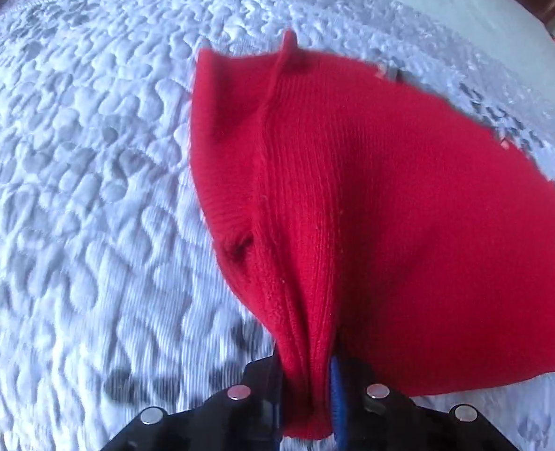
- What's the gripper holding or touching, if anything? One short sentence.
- It's pinching a bunched-up edge of red ribbed fabric.
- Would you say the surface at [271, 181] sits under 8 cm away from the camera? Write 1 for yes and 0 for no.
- 0
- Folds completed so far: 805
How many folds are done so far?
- 805 folds
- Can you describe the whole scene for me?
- A dark two-jaw gripper at the bottom of the view has hold of a red ribbed cloth, which looks like a knit garment. The cloth is spread over a pale, quilted-looking surface, with folds running down to the jaws. A patch of darker pattern shows on the pale surface at the upper right.
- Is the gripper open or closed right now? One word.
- Closed
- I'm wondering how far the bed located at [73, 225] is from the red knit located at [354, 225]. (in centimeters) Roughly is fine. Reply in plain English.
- The real-world distance between the red knit located at [354, 225] and the bed located at [73, 225] is approximately 16 cm.
